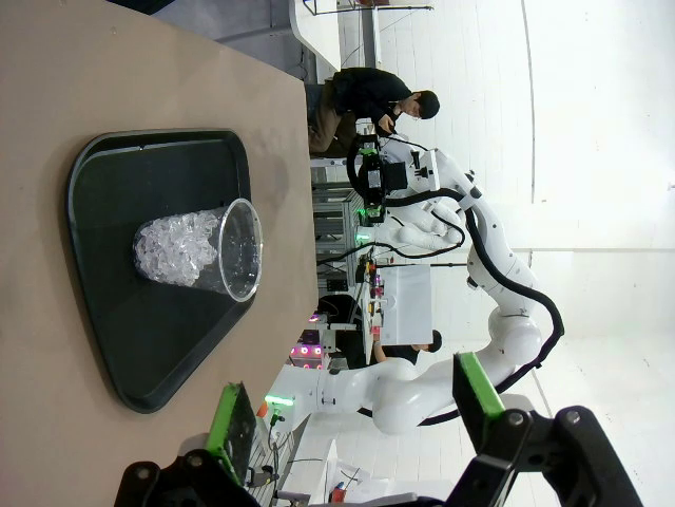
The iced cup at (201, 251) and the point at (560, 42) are 4.412 meters apart.
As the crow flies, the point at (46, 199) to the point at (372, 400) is 0.823 meters.
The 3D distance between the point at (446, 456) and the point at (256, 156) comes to 2.988 meters.
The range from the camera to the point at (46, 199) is 0.218 meters.
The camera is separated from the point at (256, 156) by 0.601 meters.
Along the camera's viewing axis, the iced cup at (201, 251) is 0.298 meters out.
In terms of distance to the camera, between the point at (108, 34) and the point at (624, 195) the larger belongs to the point at (624, 195).
